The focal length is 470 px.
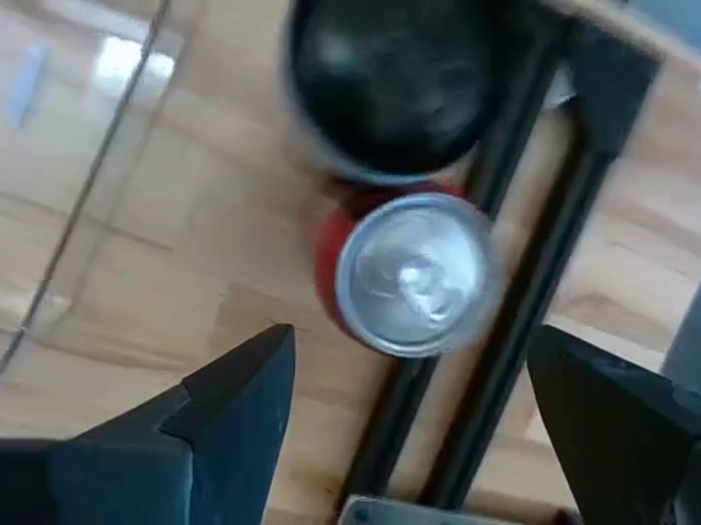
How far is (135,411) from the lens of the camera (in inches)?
2.63

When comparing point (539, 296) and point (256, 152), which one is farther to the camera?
point (539, 296)

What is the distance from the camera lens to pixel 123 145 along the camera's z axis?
0.238 m

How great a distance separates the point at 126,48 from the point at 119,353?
0.510 feet

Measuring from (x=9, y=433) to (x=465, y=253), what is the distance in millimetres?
257

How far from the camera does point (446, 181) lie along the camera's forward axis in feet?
0.877

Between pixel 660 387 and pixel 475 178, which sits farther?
pixel 475 178

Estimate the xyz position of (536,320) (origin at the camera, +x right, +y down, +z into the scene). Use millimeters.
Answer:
(113, 35, 283)

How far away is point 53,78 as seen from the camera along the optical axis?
22.7 centimetres

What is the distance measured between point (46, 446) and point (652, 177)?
33.2 cm

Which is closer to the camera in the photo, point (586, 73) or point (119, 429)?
point (119, 429)

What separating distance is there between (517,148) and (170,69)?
0.185 m

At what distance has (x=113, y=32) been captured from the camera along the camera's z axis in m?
0.227

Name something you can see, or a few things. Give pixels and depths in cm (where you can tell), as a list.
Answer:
- dark can (389, 73)
- red can (416, 277)
- black frame rail (511, 296): 28.5 cm

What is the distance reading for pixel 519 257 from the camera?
28.3cm

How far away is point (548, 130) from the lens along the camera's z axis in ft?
0.880

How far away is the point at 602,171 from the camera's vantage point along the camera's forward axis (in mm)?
268

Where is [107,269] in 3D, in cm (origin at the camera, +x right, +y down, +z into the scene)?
(-12.6, 0.3, 24.9)
